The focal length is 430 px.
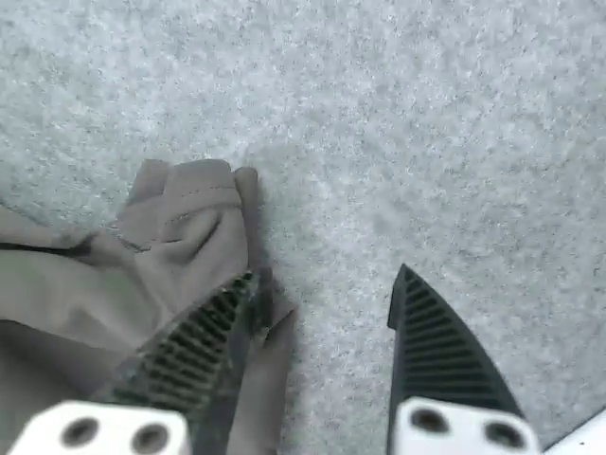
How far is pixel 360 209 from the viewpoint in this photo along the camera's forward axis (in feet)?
0.601

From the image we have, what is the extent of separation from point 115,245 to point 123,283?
16mm

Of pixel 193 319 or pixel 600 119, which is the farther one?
pixel 600 119

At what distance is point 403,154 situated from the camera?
17.8cm

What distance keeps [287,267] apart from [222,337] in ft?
0.289

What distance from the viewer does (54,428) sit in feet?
0.234

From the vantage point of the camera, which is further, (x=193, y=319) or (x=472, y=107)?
(x=472, y=107)

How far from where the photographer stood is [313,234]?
0.186 m

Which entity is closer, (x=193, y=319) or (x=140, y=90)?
(x=193, y=319)

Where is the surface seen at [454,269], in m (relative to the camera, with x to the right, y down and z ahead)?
(0.069, 0.021, 0.190)

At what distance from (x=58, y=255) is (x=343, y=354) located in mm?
128

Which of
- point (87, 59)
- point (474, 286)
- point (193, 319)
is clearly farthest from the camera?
point (474, 286)

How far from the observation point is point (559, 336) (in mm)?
197

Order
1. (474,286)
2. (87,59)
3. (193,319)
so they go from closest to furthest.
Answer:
(193,319) → (87,59) → (474,286)

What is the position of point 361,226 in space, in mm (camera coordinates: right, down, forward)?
(28, 2, 185)

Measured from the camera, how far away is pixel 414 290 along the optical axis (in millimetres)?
119

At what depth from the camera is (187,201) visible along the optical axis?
6.55 inches

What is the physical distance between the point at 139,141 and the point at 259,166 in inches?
1.96

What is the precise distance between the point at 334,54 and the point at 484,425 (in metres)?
0.139

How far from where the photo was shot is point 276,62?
169mm

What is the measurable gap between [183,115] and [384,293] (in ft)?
0.377

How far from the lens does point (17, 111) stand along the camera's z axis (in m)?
0.174

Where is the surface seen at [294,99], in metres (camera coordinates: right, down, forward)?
(-0.001, -0.049, 0.172)
